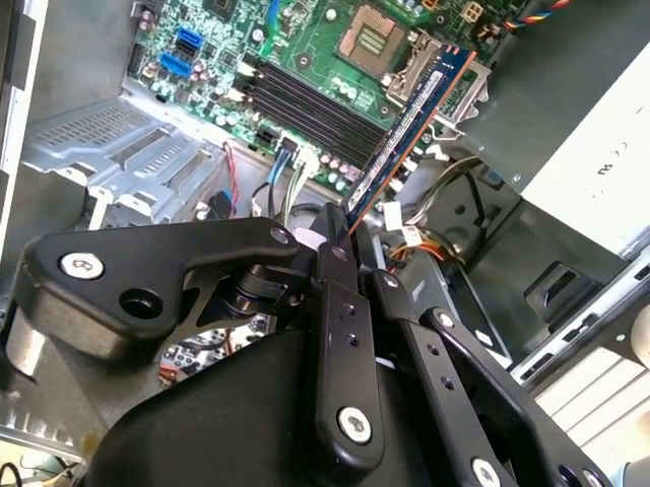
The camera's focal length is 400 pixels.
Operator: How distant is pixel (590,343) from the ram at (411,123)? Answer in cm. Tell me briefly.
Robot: I get 19.8 centimeters.
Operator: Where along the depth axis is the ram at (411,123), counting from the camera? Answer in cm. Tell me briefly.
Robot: 13.6 centimeters or so.
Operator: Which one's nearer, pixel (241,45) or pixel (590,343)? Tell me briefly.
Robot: Pixel (590,343) is closest.
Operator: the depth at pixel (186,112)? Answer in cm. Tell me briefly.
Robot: Its depth is about 33.9 centimeters.
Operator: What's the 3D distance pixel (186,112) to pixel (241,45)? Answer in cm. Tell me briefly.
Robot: It's about 7.5 centimeters.
